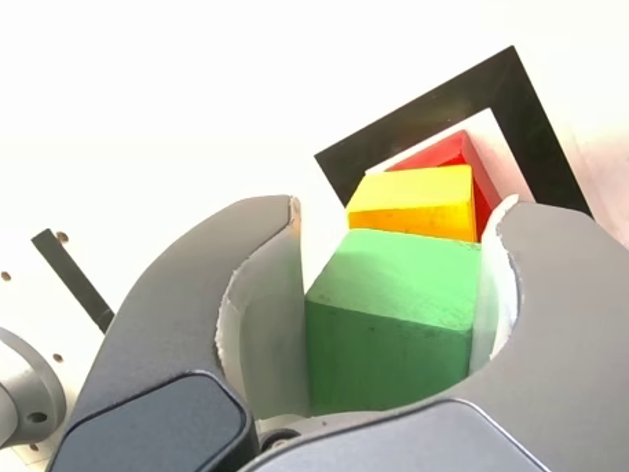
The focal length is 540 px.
In this image, the depth of the point at 339,219 is roughly 27 centimetres.
The scene depth at the point at 626,263 is 8 centimetres.
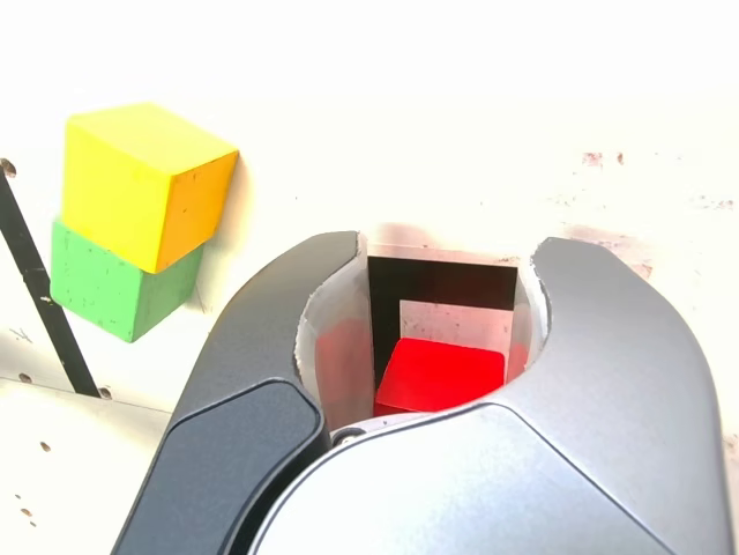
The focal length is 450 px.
In this image, the depth of the point at 223,362 is roughly 8 centimetres.
The scene depth at the point at 568,435 is 6 centimetres.
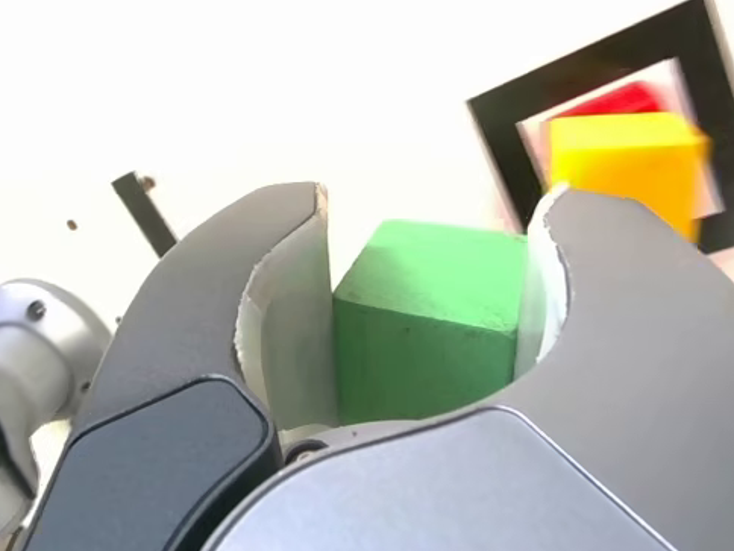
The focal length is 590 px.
In this image, the depth of the point at 508,110 is roughly 26 centimetres.
The scene depth at the point at 486,62 is 25 centimetres.
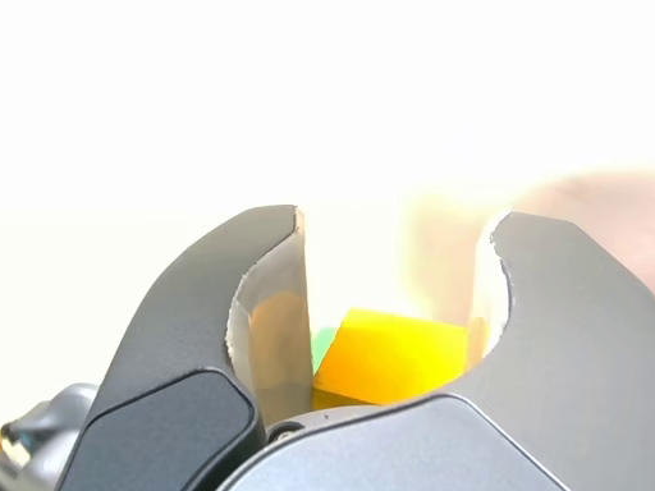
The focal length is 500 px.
In this image, the depth of the point at 106,44 is roughly 22 centimetres.
The scene depth at the point at 67,81 is 23 centimetres.
